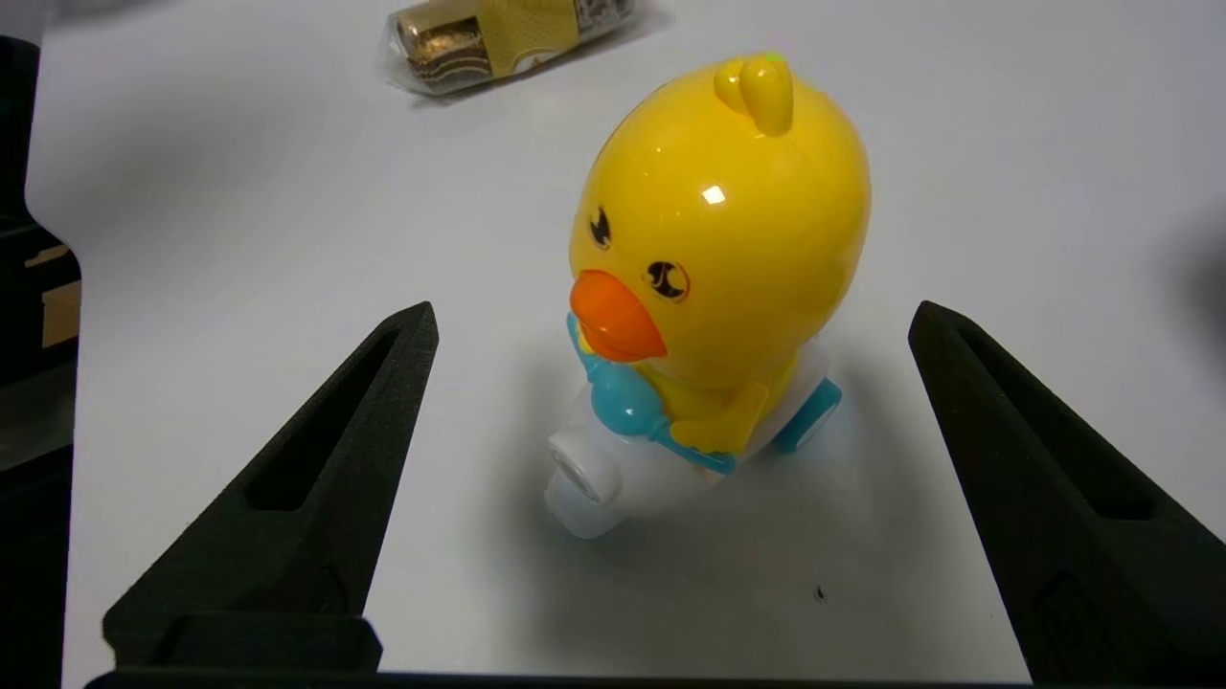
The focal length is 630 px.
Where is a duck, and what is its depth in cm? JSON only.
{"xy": [718, 249], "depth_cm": 9.6}
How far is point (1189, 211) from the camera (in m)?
0.26
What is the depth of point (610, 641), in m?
0.17
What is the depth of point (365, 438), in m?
0.09
